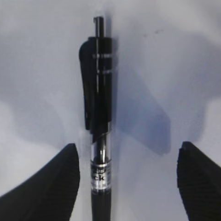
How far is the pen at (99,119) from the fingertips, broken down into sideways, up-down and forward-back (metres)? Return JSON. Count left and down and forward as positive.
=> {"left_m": 0.014, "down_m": -0.017, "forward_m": 0.002}
